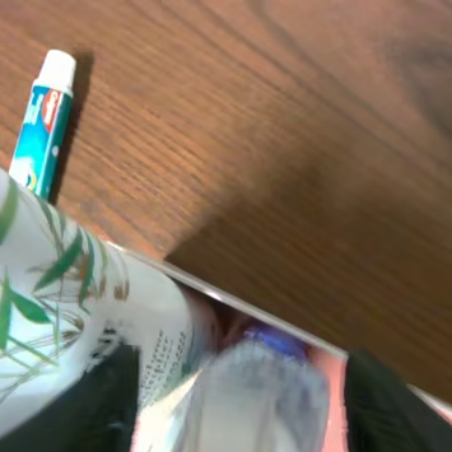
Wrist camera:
what's the forward distance to the toothpaste tube @ column 32, row 167 from the fingertips along the tool axis
In cm, please.
Answer:
14.8 cm.
What two moves in the plane at right angles to the fingers would put the TCP in line with the toothpaste tube @ column 32, row 167? In cm, please.
Answer:
Left 11.5 cm; up 0.7 cm.
